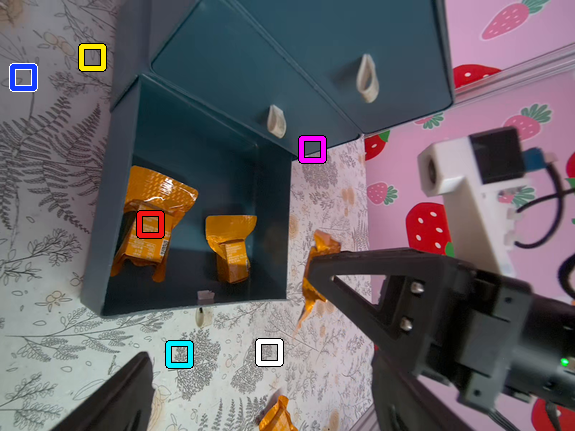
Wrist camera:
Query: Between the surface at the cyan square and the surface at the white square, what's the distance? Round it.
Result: 14cm
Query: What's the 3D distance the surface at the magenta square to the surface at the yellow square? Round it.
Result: 21cm
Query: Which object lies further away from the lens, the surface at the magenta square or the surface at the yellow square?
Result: The surface at the magenta square
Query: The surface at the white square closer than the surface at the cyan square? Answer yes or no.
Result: No
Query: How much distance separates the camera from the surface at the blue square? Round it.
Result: 16cm
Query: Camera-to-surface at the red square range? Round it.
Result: 19cm
